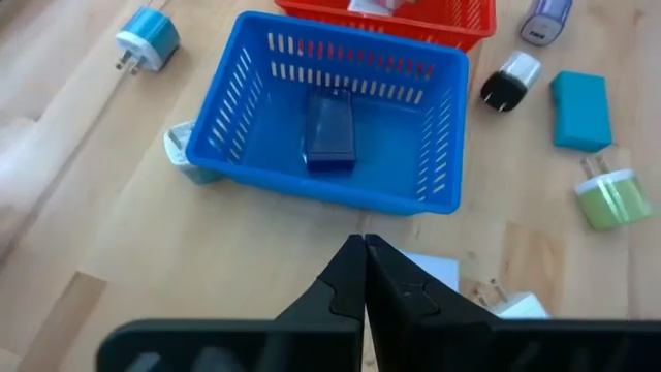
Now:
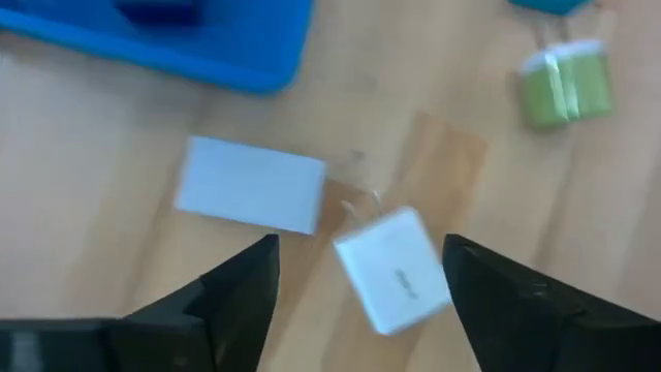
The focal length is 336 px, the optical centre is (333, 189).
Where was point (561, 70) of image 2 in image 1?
[608, 190]
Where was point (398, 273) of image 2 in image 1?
hidden
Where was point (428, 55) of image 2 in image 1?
[508, 183]
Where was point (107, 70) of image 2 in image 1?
[293, 204]
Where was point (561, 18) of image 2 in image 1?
[595, 154]
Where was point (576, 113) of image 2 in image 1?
[627, 218]
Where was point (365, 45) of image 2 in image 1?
[464, 180]
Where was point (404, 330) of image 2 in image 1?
out of view
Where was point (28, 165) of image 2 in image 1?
[238, 273]
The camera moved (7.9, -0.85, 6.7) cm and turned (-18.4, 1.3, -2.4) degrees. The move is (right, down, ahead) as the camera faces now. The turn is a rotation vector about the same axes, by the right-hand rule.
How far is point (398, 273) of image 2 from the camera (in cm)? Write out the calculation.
Same point in image 1: hidden, so can't triangulate
Depth by eye ≈ 14.5 cm
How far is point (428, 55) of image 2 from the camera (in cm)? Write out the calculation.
Same point in image 1: (508, 183)
Lens distortion: small
Corrected for the turn = (508, 183) rotated by (18.4, -1.3, 2.4) degrees = (510, 79)
Parallax in x = 510 - 428 = 82 px
Pixels from centre = 510 - 333 = 177 px
Depth = (focal length × move right - pixels from centre × move ahead) / parallax = (336 × 7.9 - 177 × 6.7) / 82 = (2654.4 - 1185.9) / 82 = 1468.5 / 82 = 17.9 cm
